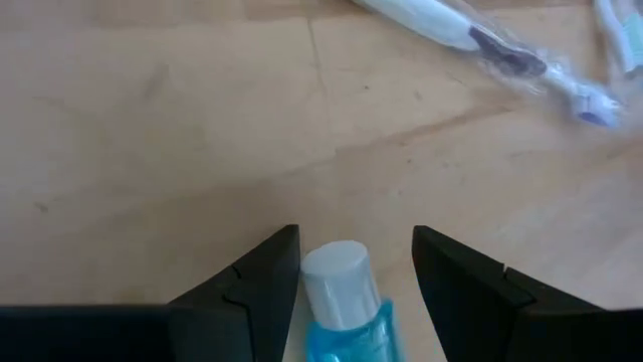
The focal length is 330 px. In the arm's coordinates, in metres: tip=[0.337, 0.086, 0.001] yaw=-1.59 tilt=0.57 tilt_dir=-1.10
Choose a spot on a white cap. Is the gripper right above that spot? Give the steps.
White cap: at (337, 287)
Spot straight below the gripper: (348, 235)
Error right in the image ≈ -0.013 m
Error up in the image ≈ -0.010 m
Image right, in the arm's axes = (cos(yaw), sin(yaw)) = (cos(-1.59), sin(-1.59)) = (-0.019, -1.000)
Image up, in the arm's axes = (-sin(yaw), cos(yaw)) = (1.000, -0.019)
Move = error right * image right + error up * image up = -0.013 * (-0.019, -1.000) + (-0.010) * (1.000, -0.019) = (-0.010, 0.013) m
Goal = tip + move = (0.337, 0.086) + (-0.010, 0.013) = (0.327, 0.099) m
Distance to move = sqrt((-0.010)^2 + 0.013^2) = 0.016 m
Lined up (within 0.02 m)? 0.016 < 0.02, so yes
